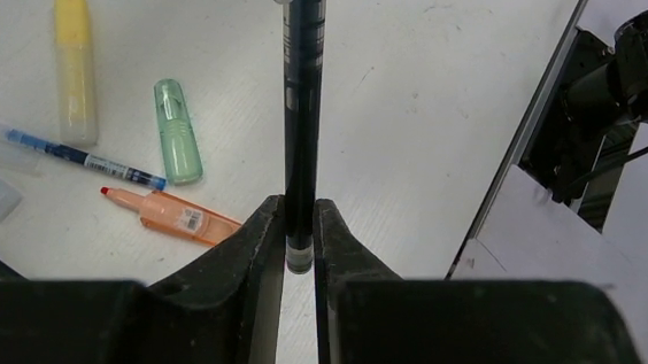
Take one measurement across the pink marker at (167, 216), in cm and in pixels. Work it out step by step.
Real size ≈ 2.5 cm
Endpoints: (163, 231), (174, 197)
Size in the image = √((174 - 163)² + (231 - 197)²) = 36 px
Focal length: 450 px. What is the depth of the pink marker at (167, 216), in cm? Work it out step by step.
Depth = focal length · real size / size in the image = 450 · 2.5 / 36 = 31.2 cm
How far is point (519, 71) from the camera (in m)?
0.476
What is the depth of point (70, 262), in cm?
31.1
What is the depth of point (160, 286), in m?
0.078
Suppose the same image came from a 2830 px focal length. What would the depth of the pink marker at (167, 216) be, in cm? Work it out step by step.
Depth = focal length · real size / size in the image = 2830 · 2.5 / 36 = 196.5 cm
